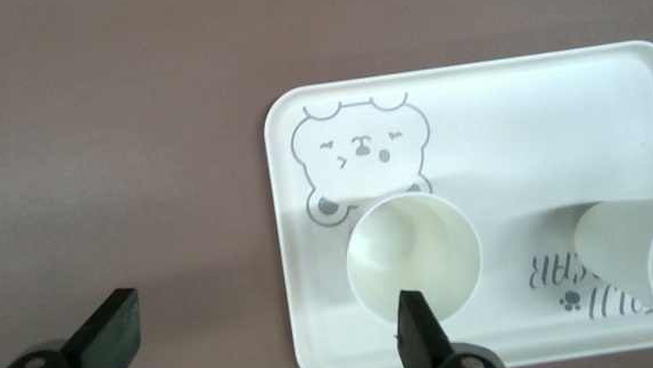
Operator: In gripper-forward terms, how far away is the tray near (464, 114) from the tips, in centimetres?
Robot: 17.3
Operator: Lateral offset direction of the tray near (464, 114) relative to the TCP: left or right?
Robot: right
